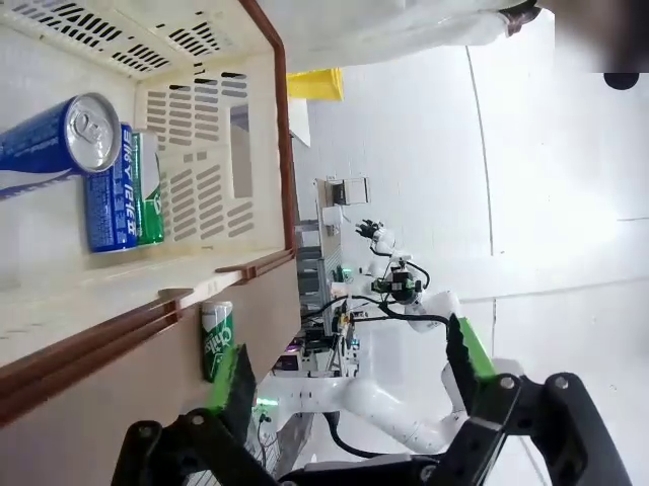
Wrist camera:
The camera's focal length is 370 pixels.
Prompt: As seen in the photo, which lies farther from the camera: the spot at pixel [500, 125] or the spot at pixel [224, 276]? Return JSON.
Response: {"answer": "spot at pixel [500, 125]"}

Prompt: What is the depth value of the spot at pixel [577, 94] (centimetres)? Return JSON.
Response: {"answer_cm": 357}

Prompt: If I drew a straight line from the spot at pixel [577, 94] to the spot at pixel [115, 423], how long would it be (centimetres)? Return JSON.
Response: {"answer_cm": 517}

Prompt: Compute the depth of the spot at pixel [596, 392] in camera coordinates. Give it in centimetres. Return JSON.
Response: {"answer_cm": 397}

